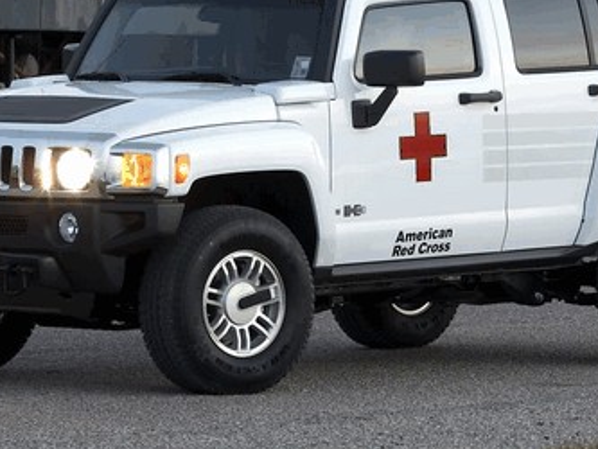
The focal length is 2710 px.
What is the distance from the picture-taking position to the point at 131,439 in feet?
36.5

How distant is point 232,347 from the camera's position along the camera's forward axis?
1257 cm

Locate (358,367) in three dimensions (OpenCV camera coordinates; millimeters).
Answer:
(313, 754, 14379)

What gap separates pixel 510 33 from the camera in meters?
13.7

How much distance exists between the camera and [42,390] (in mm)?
13155

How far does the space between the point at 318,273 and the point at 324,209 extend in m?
0.33

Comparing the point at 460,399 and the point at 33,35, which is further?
the point at 33,35

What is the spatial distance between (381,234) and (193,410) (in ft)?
5.20

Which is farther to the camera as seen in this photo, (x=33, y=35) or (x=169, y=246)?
(x=33, y=35)

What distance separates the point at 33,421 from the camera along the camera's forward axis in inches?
466

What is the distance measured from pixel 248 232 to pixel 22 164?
1084mm

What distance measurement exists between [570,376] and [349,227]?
1.54 metres

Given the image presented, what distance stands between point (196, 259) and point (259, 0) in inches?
68.5

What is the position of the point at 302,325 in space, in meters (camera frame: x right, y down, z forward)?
(0.02, 0.47, 12.69)

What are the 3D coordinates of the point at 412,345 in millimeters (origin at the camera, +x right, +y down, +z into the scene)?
(641, 686, 15392)

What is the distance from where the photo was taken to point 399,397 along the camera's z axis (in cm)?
1283

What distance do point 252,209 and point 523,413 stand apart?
5.47ft

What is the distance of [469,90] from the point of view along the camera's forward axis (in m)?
13.5

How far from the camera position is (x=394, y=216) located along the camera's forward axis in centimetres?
1324

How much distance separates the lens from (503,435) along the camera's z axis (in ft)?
36.7
